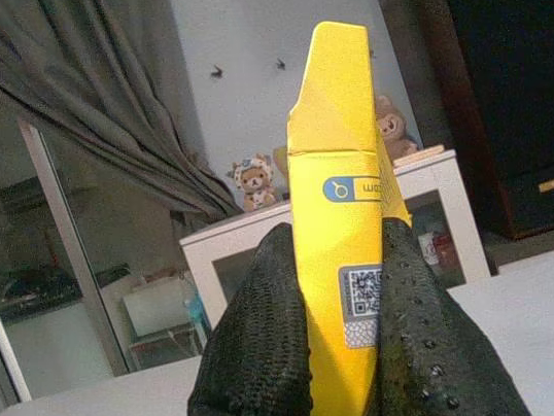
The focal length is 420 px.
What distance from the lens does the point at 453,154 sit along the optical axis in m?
0.988

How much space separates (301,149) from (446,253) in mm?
1064

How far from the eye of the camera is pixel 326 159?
84mm

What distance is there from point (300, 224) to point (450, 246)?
3.484 ft

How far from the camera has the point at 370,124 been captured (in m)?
0.086

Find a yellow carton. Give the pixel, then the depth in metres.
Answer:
[342, 274], 0.072 metres

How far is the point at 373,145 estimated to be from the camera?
85mm

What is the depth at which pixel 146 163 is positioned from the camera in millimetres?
1367

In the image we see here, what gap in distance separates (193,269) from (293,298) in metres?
1.067

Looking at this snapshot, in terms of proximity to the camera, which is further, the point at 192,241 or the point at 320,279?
the point at 192,241

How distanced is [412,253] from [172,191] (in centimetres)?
135.1

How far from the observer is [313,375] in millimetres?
66

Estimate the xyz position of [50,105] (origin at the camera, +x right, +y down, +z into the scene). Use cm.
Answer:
(-71.1, -32.3, 135.3)

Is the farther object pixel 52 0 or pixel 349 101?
pixel 52 0

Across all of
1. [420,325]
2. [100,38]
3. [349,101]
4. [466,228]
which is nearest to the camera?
[420,325]

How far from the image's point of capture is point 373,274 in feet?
0.235

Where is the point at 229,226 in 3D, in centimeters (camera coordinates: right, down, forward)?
(-12.3, 4.6, 108.6)

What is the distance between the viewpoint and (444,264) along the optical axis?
1.061 metres
